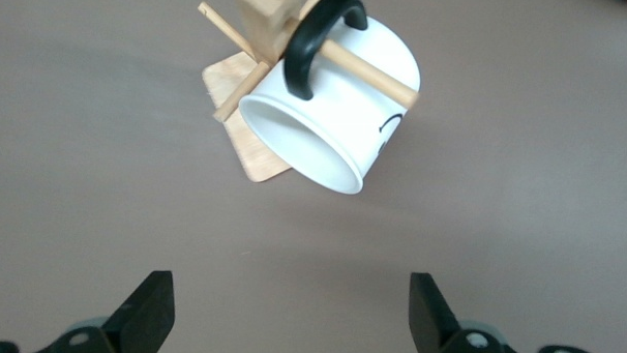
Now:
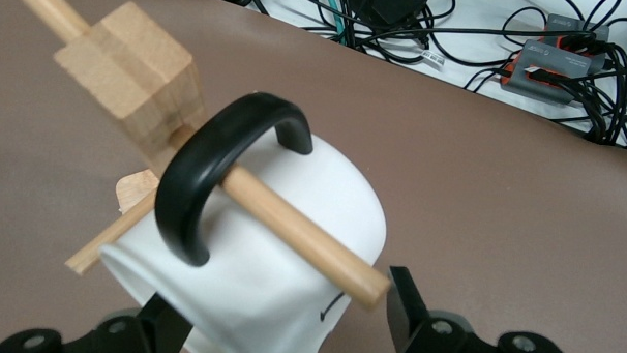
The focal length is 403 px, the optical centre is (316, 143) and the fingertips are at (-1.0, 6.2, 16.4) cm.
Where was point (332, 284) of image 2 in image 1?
[389, 101]
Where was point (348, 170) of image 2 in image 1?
[393, 38]
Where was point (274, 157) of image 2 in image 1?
[344, 33]
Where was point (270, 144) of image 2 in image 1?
[340, 25]
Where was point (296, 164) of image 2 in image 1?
[358, 36]
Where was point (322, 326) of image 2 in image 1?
[380, 136]
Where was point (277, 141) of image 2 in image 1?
[344, 22]
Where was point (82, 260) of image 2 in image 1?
[223, 112]
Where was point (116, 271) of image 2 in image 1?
[251, 114]
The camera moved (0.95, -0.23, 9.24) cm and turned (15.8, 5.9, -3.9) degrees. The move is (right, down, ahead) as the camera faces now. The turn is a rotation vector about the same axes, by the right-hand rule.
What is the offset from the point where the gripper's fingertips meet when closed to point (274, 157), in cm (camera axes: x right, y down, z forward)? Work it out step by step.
Match in image 1: (344, 33)
Lens distortion: small
With the camera's turn undone = (344, 33) rotated by (-15.8, -5.9, 3.9) degrees = (305, 148)
Disparity in x = 305 - 274 = 31 px
Pixels from centre = 305 - 316 = -11 px
Depth = (focal length · move right - pixels from centre · move ahead) / disparity = (403 · 0.95 - (-11) · 9.24) / 31 = (382.85 - (-101.64)) / 31 = 484.49 / 31 = 15.6 cm
Right of the camera = (x - centre x) · depth / focal length = (274 - 316) · 15.6 / 403 = -1.6 cm
Down from the camera = (y - centre y) · depth / focal length = (157 - 143) · 15.6 / 403 = 0.5 cm
Offset = (right, down, depth) - fingertips = (-1.6, 0.5, 15.6) - (-1.0, 6.2, 16.4) = (-0.6, -5.7, -0.8) cm
Would the fingertips close on that exact spot? no
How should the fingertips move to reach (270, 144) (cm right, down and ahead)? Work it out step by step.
Match in image 1: (340, 25)
Lens distortion: small
With the camera's turn undone = (340, 25) rotated by (-15.8, -5.9, 3.9) degrees = (302, 140)
Disparity in x = 302 - 270 = 32 px
Pixels from centre = 302 - 316 = -14 px
Depth = (focal length · move right - pixels from centre · move ahead) / disparity = (403 · 0.95 - (-14) · 9.24) / 32 = (382.85 - (-129.36)) / 32 = 512.21 / 32 = 16.0 cm
Right of the camera = (x - centre x) · depth / focal length = (270 - 316) · 16.0 / 403 = -1.8 cm
Down from the camera = (y - centre y) · depth / focal length = (144 - 143) · 16.0 / 403 = 0.0 cm
Offset = (right, down, depth) - fingertips = (-1.8, 0.0, 16.0) - (-1.0, 6.2, 16.4) = (-0.8, -6.2, -0.4) cm
Would the fingertips close on that exact spot? no
